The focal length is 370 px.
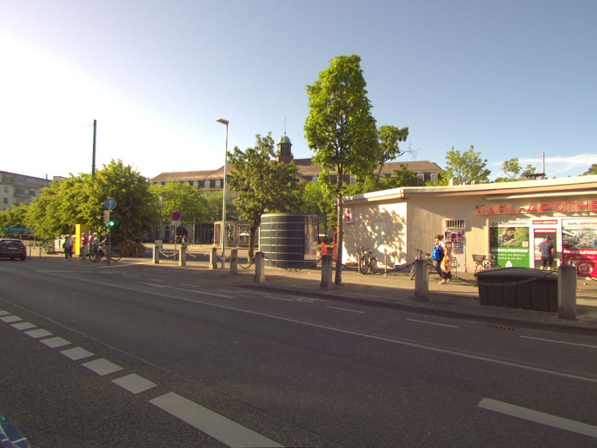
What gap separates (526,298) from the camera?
27.4ft

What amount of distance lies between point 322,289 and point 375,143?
4855mm

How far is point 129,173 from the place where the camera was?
29122 mm

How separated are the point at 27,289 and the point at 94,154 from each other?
23.3 metres

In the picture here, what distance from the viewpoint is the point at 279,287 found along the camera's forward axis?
484 inches

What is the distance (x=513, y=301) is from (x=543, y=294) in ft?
1.88

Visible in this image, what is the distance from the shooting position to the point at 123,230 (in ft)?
90.8

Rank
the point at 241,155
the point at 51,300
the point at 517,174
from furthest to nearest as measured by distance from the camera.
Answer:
the point at 517,174
the point at 241,155
the point at 51,300

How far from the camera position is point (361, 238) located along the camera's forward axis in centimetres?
2175

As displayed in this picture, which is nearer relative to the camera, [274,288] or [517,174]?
[274,288]

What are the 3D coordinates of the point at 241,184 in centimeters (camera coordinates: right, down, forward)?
(-383, -254, 2464)

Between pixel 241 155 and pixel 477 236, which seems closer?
pixel 477 236

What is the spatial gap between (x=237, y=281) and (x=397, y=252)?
8.97 metres

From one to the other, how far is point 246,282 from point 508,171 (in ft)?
118

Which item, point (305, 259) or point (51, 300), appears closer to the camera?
point (51, 300)

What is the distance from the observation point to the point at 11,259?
890 inches

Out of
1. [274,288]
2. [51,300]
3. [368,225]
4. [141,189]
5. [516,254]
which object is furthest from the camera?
[141,189]

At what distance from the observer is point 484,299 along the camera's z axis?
10.1m

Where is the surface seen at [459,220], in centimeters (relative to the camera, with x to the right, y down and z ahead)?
(766, -15, 1802)

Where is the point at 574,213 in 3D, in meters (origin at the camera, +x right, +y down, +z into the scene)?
(11.22, -0.40, 15.60)

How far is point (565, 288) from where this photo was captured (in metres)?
7.92

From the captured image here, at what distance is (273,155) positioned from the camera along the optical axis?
2307cm

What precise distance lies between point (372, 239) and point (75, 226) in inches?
983
